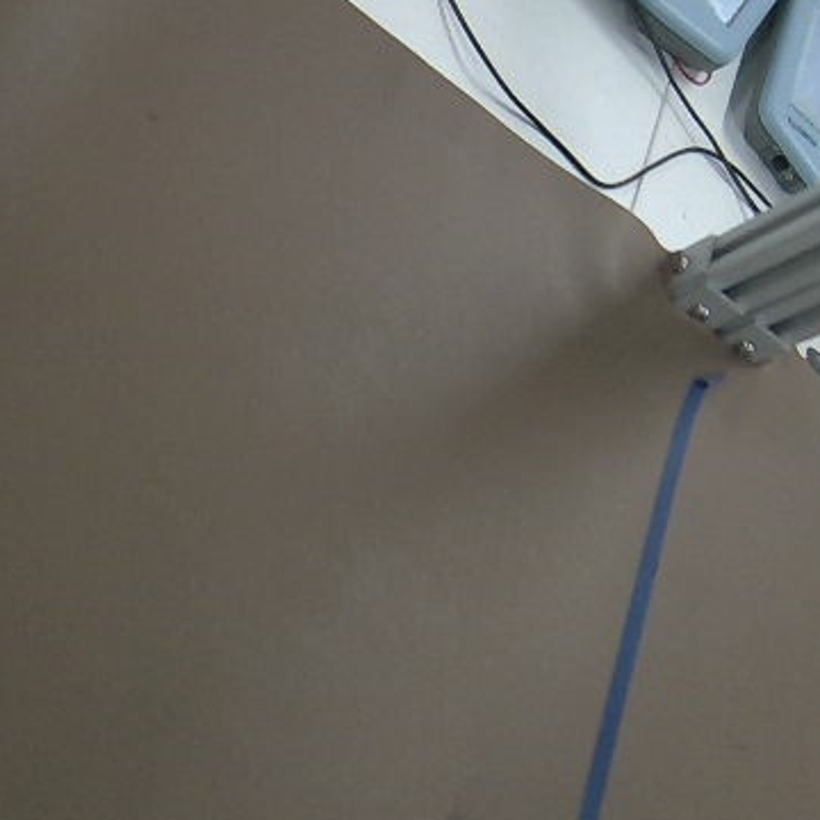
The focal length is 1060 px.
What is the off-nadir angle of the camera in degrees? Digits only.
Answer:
39
